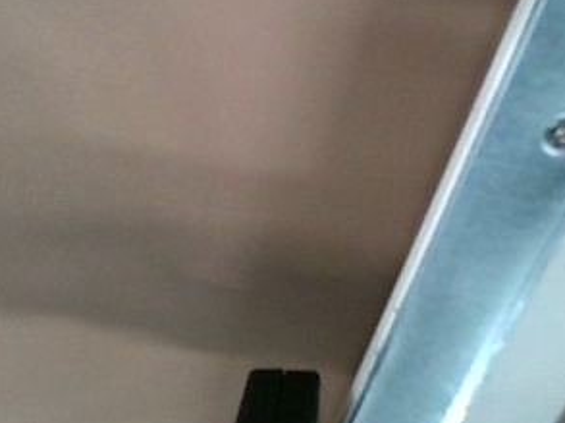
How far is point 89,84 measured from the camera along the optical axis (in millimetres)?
144

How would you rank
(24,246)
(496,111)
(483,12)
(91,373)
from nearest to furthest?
(496,111) < (483,12) < (24,246) < (91,373)

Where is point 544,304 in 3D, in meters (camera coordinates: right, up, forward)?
(0.048, -0.017, 0.133)

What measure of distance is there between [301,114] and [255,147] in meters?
0.01

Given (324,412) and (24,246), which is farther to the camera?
(324,412)

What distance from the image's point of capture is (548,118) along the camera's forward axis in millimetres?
108

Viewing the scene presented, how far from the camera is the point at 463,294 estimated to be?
131 mm

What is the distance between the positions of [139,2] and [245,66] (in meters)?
0.02

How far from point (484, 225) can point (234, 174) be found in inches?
2.20

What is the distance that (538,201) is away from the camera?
11.8cm

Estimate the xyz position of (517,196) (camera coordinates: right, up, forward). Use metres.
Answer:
(0.038, 0.002, 0.117)

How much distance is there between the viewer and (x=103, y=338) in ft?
0.61

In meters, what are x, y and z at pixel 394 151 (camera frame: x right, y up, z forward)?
(0.023, 0.012, 0.149)

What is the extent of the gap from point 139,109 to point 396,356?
0.224 ft

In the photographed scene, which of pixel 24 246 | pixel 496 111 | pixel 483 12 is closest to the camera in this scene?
pixel 496 111

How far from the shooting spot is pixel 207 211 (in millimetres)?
161

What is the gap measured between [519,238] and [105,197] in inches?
3.38

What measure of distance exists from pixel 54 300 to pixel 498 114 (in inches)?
4.55

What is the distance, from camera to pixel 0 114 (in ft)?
0.49

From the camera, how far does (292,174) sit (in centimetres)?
15.4

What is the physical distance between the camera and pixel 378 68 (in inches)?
5.45

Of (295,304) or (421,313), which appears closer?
(421,313)

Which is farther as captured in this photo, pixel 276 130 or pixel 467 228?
pixel 276 130
